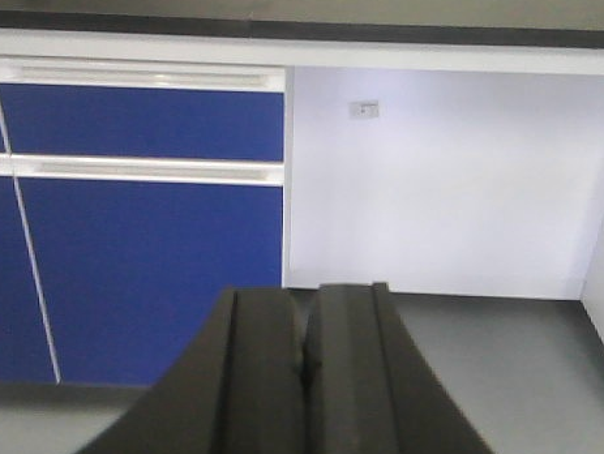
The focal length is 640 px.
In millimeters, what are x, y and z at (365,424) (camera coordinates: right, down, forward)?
(8, 24, 81)

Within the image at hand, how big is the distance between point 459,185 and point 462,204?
4.5cm

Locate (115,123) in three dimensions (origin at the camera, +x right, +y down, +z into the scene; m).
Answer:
(-0.257, -0.143, 0.882)

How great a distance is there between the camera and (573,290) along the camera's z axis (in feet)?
4.782

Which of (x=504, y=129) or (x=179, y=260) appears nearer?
(x=179, y=260)

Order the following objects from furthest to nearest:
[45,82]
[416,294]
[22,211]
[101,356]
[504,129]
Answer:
[416,294] > [504,129] > [101,356] > [22,211] > [45,82]

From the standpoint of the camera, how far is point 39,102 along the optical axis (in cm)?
86.6

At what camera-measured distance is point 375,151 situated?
1279mm

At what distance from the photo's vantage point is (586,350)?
1385mm

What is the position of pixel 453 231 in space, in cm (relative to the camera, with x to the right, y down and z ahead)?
(32.2, 0.9, 138.0)

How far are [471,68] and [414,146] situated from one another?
456mm

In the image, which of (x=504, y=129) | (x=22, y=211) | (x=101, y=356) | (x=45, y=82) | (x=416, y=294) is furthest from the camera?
(x=416, y=294)

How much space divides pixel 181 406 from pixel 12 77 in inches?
34.46

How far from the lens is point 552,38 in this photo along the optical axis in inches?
30.73

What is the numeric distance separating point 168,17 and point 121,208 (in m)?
0.308

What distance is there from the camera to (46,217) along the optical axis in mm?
968

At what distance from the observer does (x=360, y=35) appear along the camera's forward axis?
78.5cm

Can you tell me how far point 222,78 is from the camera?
0.843m

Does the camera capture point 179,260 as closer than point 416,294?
Yes

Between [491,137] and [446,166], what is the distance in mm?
102

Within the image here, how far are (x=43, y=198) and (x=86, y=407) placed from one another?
0.463 meters

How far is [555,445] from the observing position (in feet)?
3.918

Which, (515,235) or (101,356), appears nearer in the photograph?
(101,356)
